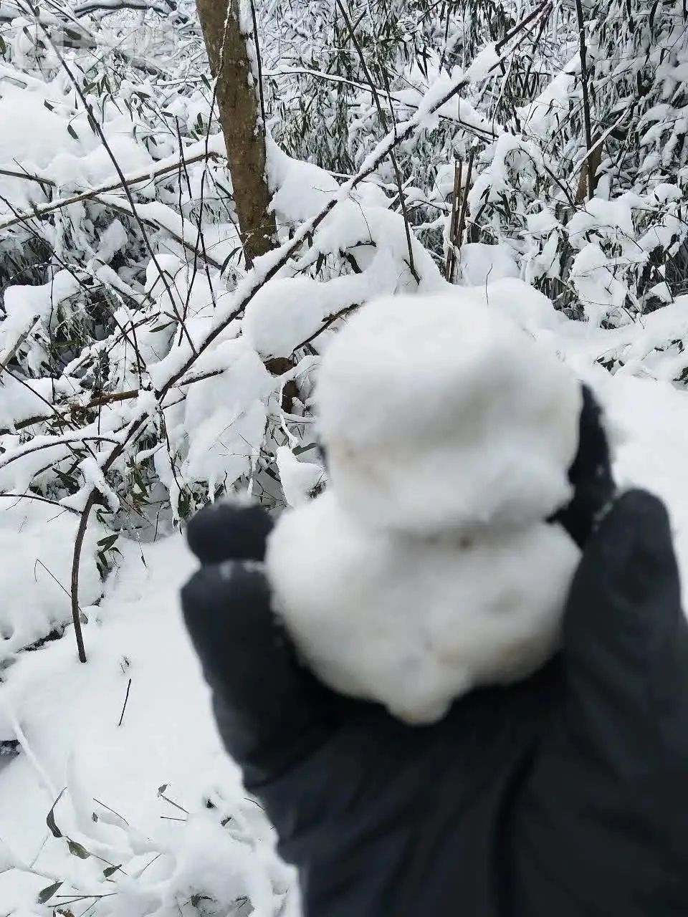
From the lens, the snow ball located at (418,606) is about 190mm away.
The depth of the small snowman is 178mm.
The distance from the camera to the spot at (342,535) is 202mm.
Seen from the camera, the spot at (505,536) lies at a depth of 188mm.
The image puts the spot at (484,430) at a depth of 181mm.
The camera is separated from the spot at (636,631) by 177mm.
